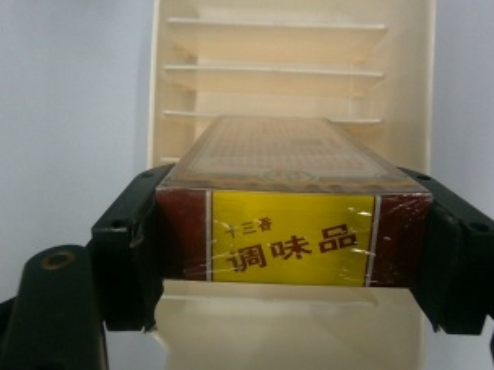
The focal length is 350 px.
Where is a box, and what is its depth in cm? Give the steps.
Position in the image: (291, 211)
Edge pixels: (156, 195), (427, 206)
Size in pixels = √((427 − 156)² + (206 − 195)²) = 271 px
Physical size ≈ 5.9 cm
Depth = focal length × physical size ÷ size in pixels = 350 × 5.9 ÷ 271 = 7.6 cm
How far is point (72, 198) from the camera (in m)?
0.258
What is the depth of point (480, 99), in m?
0.259
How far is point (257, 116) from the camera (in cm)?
25.1
